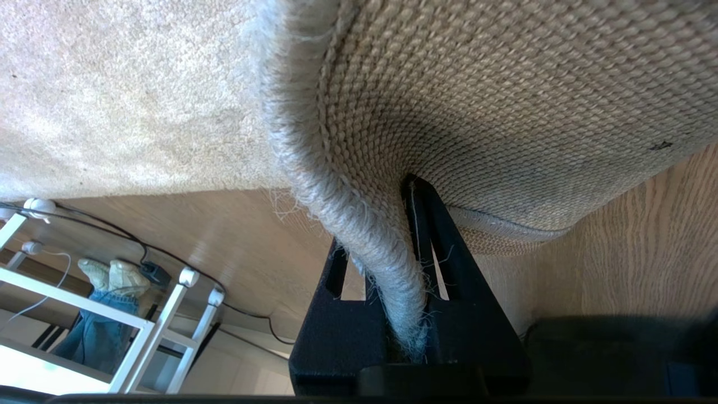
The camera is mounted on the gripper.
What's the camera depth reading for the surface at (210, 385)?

That's 1.991m.

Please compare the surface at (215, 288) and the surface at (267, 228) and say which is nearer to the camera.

The surface at (267, 228) is closest.

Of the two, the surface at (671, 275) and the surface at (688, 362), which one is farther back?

The surface at (688, 362), I'd say.

